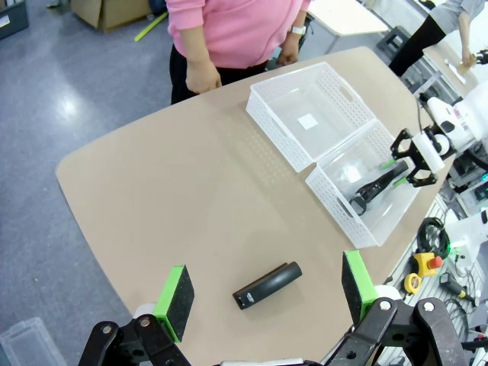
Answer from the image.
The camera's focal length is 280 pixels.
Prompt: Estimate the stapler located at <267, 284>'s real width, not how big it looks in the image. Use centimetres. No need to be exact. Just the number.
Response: 3

